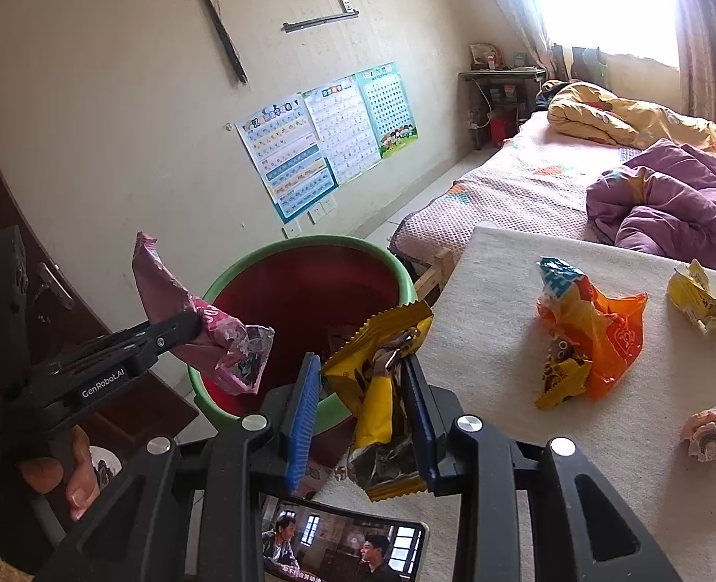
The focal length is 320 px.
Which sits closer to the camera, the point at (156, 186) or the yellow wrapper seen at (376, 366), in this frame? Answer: The yellow wrapper seen at (376, 366) sits closer.
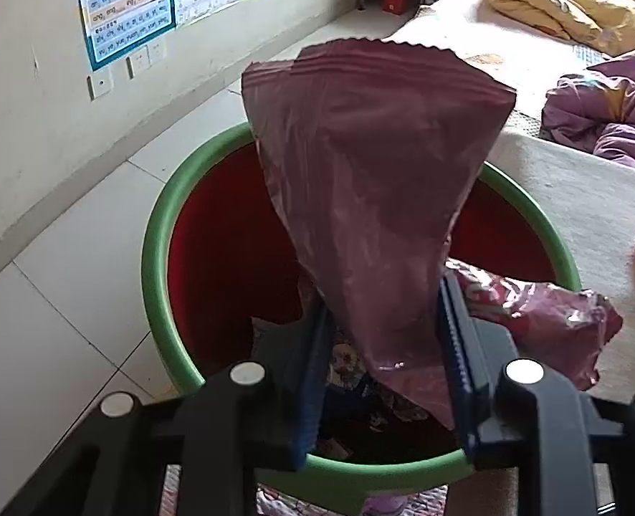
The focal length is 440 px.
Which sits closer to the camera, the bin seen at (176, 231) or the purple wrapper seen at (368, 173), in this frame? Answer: The purple wrapper sits closer.
